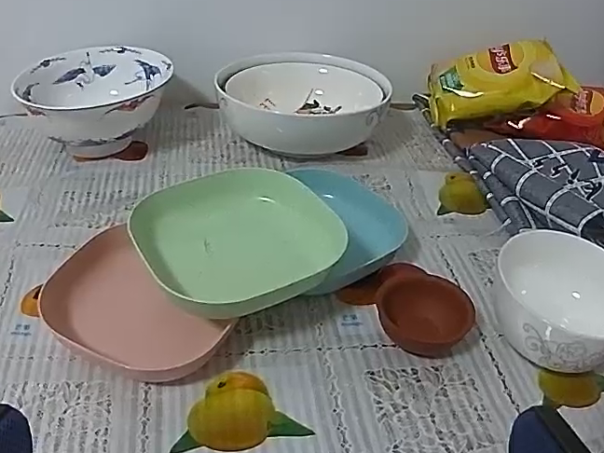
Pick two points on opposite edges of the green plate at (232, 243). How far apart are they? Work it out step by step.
True size ≈ 13.9 cm
Opposite edges: (150, 269), (330, 209)
Size in the image = √((330 - 150)² + (269 - 209)²) = 190 px
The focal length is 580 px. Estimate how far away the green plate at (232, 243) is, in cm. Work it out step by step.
Depth = focal length × true size / size in the image = 580 × 13.9 / 190 = 42.4 cm
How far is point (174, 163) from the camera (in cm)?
59.6
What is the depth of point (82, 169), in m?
0.584
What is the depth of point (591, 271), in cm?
40.9
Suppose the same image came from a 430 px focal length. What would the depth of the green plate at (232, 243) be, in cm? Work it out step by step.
Depth = focal length × true size / size in the image = 430 × 13.9 / 190 = 31.5 cm
